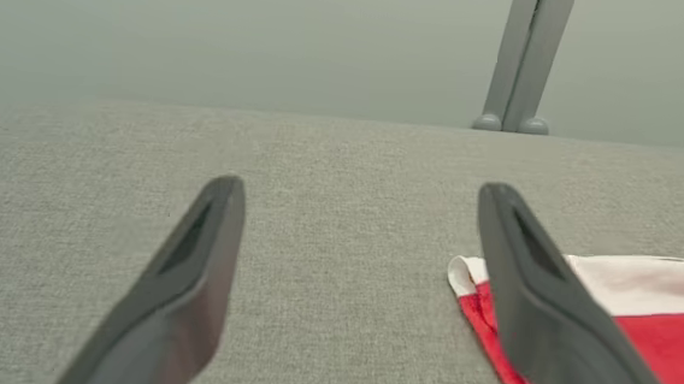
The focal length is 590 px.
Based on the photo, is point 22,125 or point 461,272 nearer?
point 461,272

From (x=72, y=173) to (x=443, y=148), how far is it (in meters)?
0.24

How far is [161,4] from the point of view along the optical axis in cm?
64.6

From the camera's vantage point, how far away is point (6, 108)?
1.256 ft

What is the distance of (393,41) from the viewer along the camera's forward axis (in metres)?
0.68

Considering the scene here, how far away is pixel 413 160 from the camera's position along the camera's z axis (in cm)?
38.1

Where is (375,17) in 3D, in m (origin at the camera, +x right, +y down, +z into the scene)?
(0.040, -0.202, 0.667)

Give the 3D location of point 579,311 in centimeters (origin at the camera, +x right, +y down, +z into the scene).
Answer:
(3.1, 1.6, 7.7)

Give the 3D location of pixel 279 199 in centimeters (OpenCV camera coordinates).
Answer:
(-3.3, 0.4, 32.0)

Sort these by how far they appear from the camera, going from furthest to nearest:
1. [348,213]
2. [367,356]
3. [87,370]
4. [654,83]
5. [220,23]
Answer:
[654,83] → [220,23] → [348,213] → [367,356] → [87,370]

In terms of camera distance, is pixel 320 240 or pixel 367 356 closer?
pixel 367 356

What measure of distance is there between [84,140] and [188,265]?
1.008 ft

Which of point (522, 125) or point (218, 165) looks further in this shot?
point (522, 125)

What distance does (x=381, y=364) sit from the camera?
0.24 metres

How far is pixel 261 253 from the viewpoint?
283 mm

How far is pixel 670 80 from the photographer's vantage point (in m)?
0.73

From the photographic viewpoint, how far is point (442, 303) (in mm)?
267

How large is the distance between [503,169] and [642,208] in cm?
8.6

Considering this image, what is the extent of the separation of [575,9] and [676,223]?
40.7cm

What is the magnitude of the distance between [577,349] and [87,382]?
5.8 cm

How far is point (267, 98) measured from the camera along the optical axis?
71.5 cm

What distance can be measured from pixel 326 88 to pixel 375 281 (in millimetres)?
471

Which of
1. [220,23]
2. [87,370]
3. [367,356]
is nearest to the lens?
[87,370]
